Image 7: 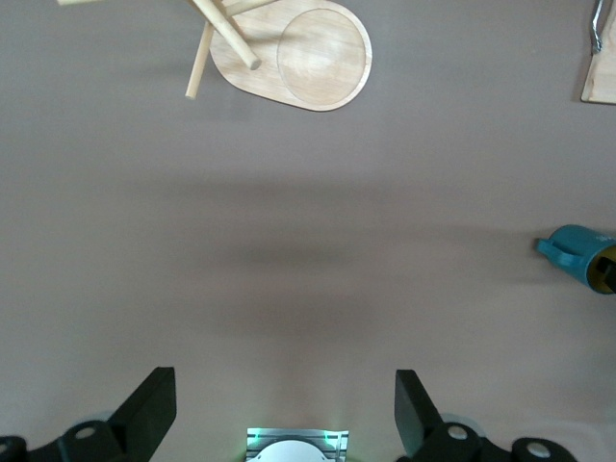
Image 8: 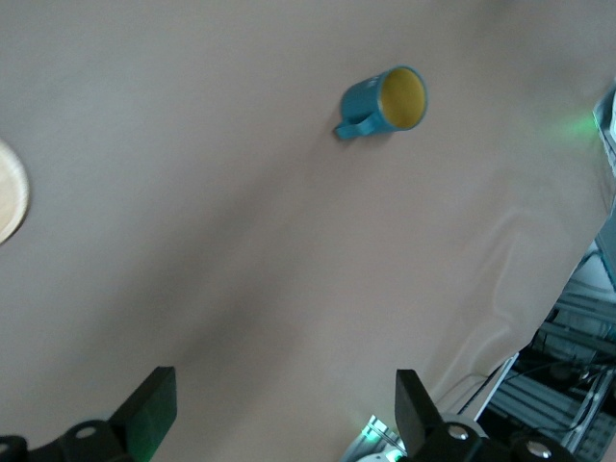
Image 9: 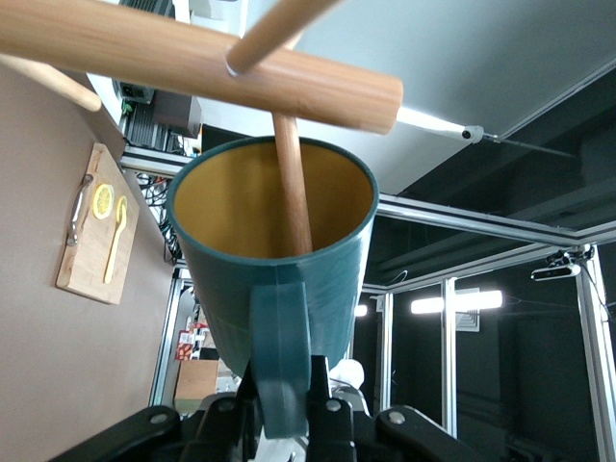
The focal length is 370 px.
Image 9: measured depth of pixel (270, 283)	12.3 cm
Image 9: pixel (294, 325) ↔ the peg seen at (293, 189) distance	7.0 cm
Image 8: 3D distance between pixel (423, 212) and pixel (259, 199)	30.0 cm
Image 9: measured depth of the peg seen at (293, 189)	16.6 cm
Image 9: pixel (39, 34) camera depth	12.2 cm
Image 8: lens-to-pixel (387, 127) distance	48.3 cm
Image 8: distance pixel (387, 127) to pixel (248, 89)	18.6 cm
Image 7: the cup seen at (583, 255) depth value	52.7 cm
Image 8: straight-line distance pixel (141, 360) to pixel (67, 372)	7.7 cm
